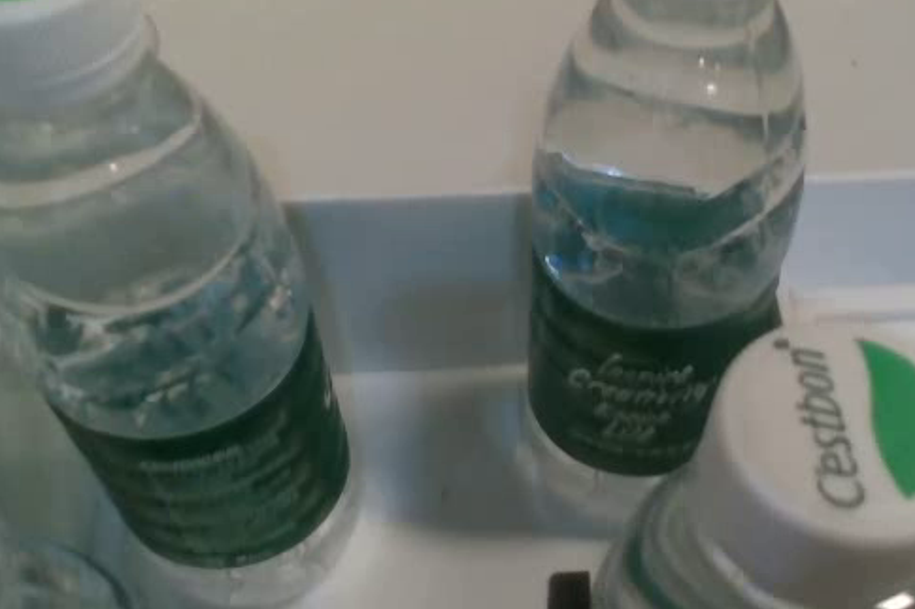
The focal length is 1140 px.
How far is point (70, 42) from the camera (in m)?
0.175
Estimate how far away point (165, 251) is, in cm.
20.7
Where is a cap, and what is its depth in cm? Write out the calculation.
Pixel: (844, 459)
Edges: (769, 591), (904, 341)
Apparent span = √((904 − 769)² + (591 − 341)²) = 284 px
True span ≈ 3.7 cm
Depth = focal length × true span ÷ apparent span = 1140 × 3.7 ÷ 284 = 14.9 cm
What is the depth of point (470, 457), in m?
0.346
